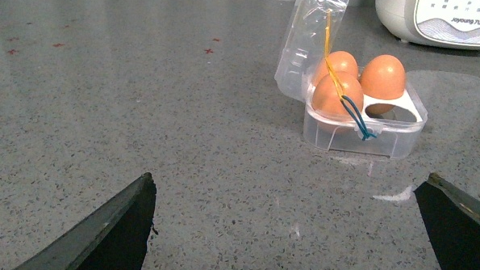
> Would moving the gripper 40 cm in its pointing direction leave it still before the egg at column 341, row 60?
No
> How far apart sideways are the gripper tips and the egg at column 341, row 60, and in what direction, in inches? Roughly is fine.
Right: 3 in
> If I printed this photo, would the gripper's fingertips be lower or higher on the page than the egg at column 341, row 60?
Lower
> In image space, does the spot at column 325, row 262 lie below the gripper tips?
Yes
